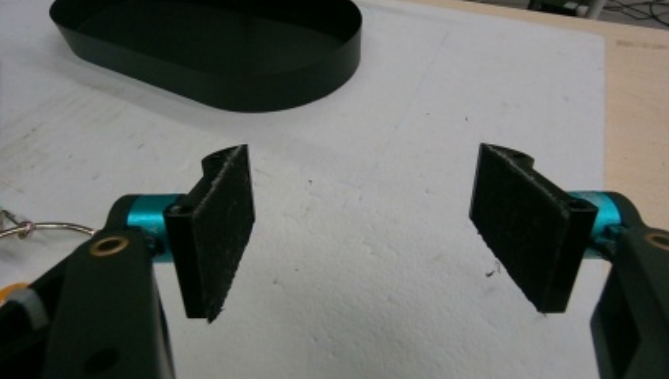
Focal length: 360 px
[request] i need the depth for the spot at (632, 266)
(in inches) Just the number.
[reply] 2.5
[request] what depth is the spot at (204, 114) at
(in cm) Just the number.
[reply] 25.3
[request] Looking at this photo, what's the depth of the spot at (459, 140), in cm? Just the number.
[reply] 22.6
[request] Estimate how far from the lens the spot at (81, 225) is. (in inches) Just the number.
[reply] 7.5
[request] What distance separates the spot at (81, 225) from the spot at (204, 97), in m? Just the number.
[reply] 0.115
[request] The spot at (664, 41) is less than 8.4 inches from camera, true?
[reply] no
